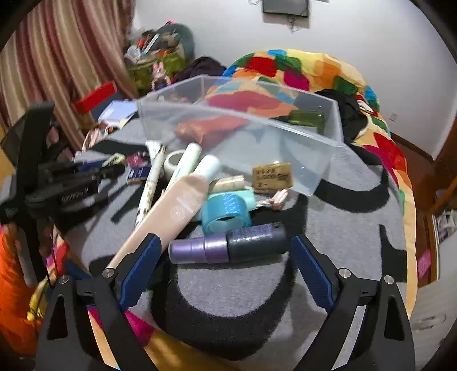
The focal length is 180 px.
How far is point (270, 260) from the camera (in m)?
0.131
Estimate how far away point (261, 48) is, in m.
1.233
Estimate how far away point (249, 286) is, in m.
0.117
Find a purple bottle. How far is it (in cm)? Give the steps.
Position in the image: (228, 243)
Edge pixels: (227, 232), (232, 263)
Apparent span = √((232 - 227)² + (263 - 232)²) = 31 px
Real span ≈ 2.2 cm
Distance from the camera = focal length · real span / apparent span = 180 · 2.2 / 31 = 12.8 cm
